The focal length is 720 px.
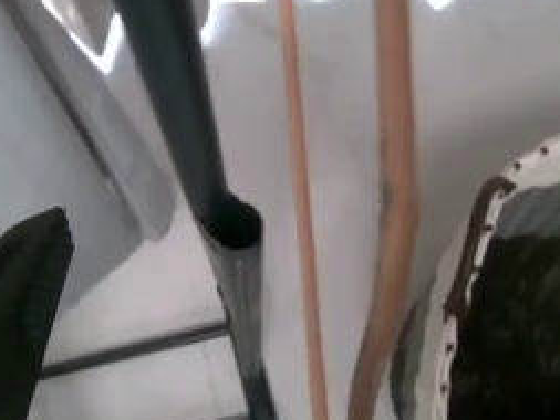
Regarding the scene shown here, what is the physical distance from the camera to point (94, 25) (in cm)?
113.6

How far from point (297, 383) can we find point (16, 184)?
0.678 meters

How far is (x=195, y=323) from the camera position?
3.483 ft

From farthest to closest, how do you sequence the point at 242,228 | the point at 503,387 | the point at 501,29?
the point at 501,29, the point at 503,387, the point at 242,228

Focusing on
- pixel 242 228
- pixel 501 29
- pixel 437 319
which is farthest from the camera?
pixel 501 29

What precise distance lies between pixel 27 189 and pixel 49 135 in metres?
0.039

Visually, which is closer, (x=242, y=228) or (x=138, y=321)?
(x=242, y=228)

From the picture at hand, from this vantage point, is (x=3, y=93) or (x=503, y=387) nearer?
(x=3, y=93)

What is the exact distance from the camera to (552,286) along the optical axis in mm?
1026

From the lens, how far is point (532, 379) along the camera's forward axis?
1.032 metres

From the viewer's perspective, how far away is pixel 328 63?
119.8 cm

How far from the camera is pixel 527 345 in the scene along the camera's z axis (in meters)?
1.046

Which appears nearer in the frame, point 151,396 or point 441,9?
point 151,396

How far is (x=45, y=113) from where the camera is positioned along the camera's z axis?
443mm

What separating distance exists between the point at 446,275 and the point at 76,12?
0.711 m

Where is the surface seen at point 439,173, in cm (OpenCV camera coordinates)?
(25.4, -5.7, 114.3)

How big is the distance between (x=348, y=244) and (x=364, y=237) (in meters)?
0.027

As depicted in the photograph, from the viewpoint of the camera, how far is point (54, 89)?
1.467ft

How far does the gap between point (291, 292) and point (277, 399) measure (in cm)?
16.0

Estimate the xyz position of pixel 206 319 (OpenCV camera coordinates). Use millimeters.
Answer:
(-108, 164, 1063)

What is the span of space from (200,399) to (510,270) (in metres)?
0.482

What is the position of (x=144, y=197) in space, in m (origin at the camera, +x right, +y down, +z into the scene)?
(-0.122, -0.010, 0.656)

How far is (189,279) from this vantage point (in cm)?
108.3
